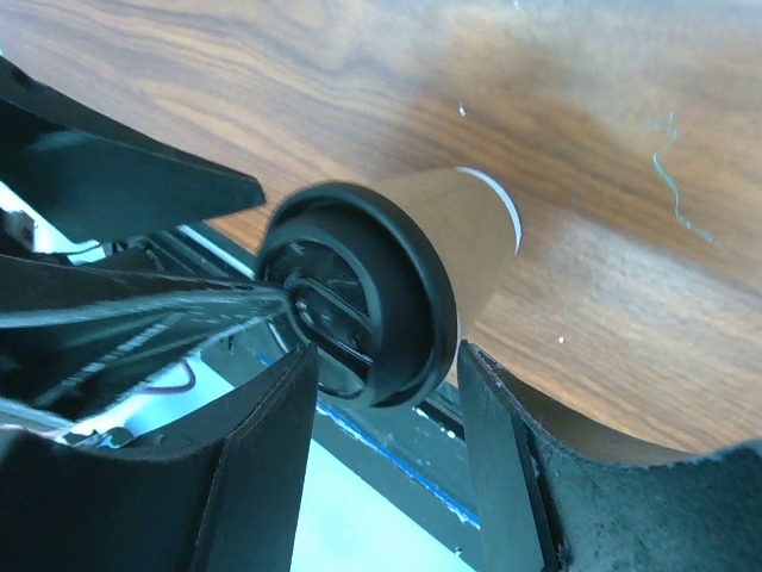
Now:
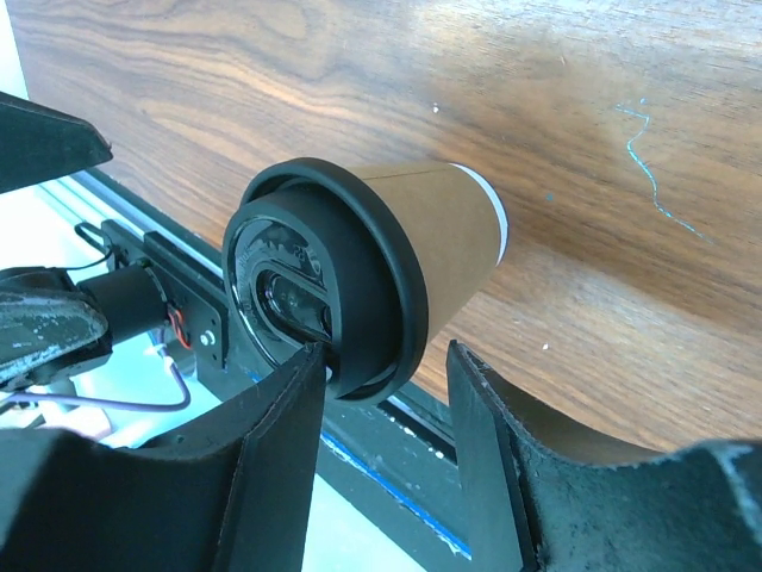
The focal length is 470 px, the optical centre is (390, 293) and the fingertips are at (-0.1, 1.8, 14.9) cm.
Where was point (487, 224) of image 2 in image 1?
[508, 240]
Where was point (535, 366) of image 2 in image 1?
[550, 356]
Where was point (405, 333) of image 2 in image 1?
[435, 345]
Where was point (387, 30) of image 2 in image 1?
[414, 28]
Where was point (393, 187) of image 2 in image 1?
[430, 214]
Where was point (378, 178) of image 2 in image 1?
[415, 203]
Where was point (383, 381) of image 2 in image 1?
[414, 388]
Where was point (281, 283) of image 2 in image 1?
[315, 297]
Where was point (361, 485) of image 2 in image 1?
[371, 461]
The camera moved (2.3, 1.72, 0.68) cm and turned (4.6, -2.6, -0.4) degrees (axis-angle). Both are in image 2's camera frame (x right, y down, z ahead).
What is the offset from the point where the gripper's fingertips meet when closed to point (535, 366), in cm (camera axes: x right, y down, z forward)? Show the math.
Match in image 1: (550, 356)
Lens distortion: small
Without the rotation = (550, 356) rotated by (-4.6, 2.6, 0.4) degrees = (576, 398)
Shift in x = 576 - 535 = 41 px
Pixels from centre = 576 - 390 = 186 px
Depth = (focal length × move right - pixels from centre × move ahead) / shift = (470 × 2.3 - 186 × 0.68) / 41 = (1081 - 126.48) / 41 = 954.52 / 41 = 23.3 cm
Right of the camera = (x - centre x) × depth / focal length = (535 - 390) × 23.3 / 470 = 7.2 cm
Down from the camera = (y - centre y) × depth / focal length = (366 - 293) × 23.3 / 470 = 3.6 cm
Offset = (right, down, depth) - fingertips = (7.2, 3.6, 23.3) - (-0.1, 1.8, 14.9) = (7.3, 1.8, 8.4) cm
Between the fingers? no
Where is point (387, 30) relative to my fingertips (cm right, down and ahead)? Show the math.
Match in image 1: (414, 28)
Lens distortion: small
Without the rotation = (414, 28) rotated by (-4.6, 2.6, 0.4) degrees = (436, 75)
Shift in x = 436 - 387 = 49 px
Pixels from centre = 436 - 390 = 46 px
Depth = (focal length × move right - pixels from centre × move ahead) / shift = (470 × 2.3 - 46 × 0.68) / 49 = (1081 - 31.28) / 49 = 1049.72 / 49 = 21.4 cm
Right of the camera = (x - centre x) × depth / focal length = (387 - 390) × 21.4 / 470 = -0.1 cm
Down from the camera = (y - centre y) × depth / focal length = (30 - 293) × 21.4 / 470 = -12.0 cm
Offset = (right, down, depth) - fingertips = (-0.1, -12.0, 21.4) - (-0.1, 1.8, 14.9) = (0.0, -13.8, 6.5) cm
Between the fingers? no
